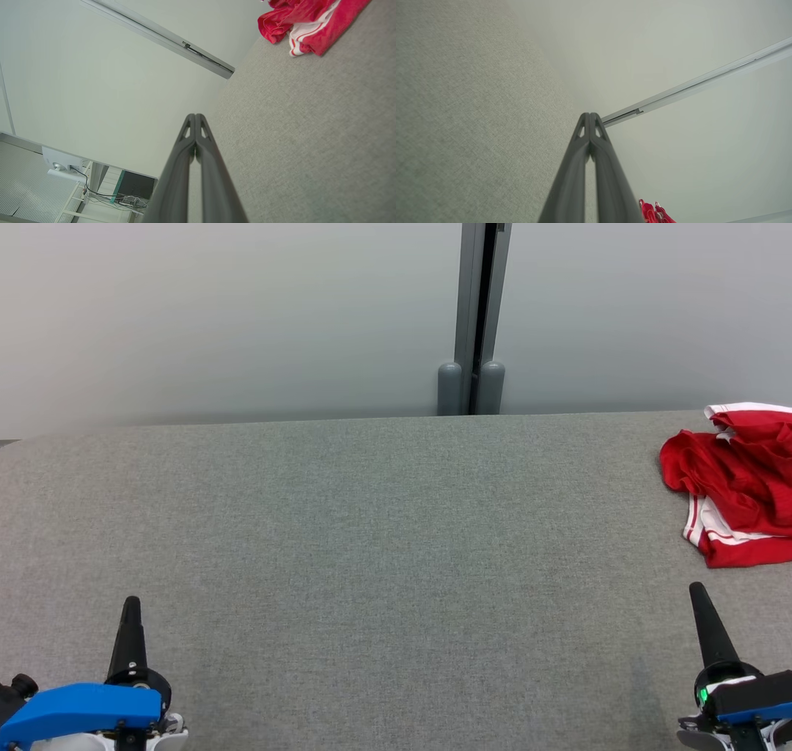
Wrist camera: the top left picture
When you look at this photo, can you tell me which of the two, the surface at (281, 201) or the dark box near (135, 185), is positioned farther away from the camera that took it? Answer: The dark box near (135, 185)
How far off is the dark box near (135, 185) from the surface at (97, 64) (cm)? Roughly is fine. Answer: 191 centimetres
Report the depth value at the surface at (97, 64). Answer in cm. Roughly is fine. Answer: 67 centimetres
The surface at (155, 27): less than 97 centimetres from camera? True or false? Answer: True
